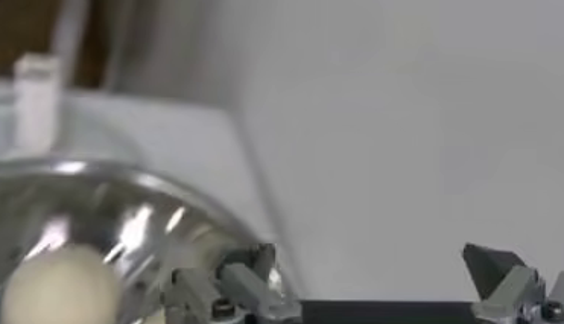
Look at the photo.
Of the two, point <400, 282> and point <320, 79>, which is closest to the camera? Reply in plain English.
I'd say point <400, 282>.

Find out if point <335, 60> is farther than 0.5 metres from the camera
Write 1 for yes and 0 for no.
1

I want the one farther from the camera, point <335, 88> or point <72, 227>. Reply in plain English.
That would be point <335, 88>.

